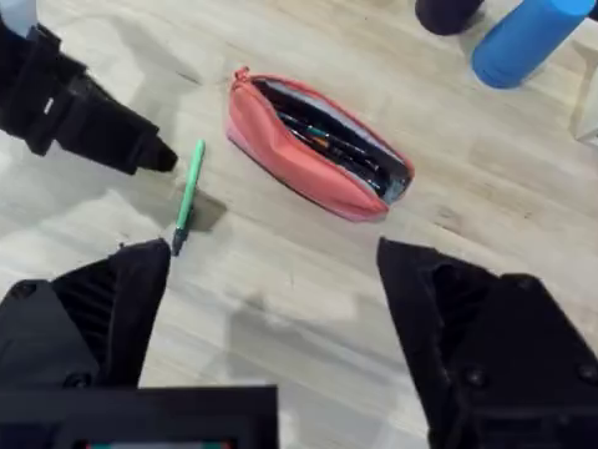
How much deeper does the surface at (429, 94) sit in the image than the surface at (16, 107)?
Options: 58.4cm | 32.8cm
32.8cm

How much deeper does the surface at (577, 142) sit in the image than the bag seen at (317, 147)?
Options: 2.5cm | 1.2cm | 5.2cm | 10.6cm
10.6cm

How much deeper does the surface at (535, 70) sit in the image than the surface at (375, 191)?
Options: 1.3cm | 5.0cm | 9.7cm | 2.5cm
9.7cm

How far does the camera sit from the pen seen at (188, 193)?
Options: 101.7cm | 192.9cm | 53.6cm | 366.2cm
53.6cm

